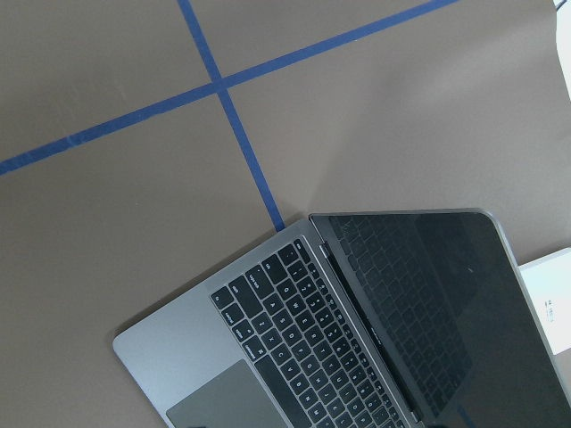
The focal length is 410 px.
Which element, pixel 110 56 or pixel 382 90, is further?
pixel 382 90

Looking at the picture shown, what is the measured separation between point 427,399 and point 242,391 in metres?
0.187

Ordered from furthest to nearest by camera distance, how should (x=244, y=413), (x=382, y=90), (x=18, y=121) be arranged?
(x=382, y=90) > (x=244, y=413) > (x=18, y=121)

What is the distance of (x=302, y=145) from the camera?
0.410 m

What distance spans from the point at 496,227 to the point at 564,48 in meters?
0.411

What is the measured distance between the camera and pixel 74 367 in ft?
1.187

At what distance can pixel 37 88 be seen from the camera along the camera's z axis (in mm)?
342

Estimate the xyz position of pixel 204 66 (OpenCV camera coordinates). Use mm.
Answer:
(-74, -137, 379)

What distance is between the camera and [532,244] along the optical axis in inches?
19.64

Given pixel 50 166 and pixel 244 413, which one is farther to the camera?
pixel 244 413

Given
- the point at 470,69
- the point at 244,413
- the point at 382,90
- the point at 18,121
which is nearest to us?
the point at 18,121

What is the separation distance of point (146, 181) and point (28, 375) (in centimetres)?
19.4

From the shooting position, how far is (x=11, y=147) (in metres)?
0.339

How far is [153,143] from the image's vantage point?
0.370 m

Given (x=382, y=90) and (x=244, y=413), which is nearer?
(x=244, y=413)

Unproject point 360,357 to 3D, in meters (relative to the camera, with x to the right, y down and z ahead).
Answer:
(0.079, 0.148, 0.433)

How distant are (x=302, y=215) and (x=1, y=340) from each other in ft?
0.931

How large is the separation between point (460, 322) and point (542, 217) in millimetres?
285

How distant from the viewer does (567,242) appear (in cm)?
51.5

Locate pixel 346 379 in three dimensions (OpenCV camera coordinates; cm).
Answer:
(6.3, 17.0, 42.9)

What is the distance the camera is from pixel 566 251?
1.657 ft

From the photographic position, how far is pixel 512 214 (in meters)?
0.488

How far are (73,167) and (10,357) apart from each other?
16.9 centimetres
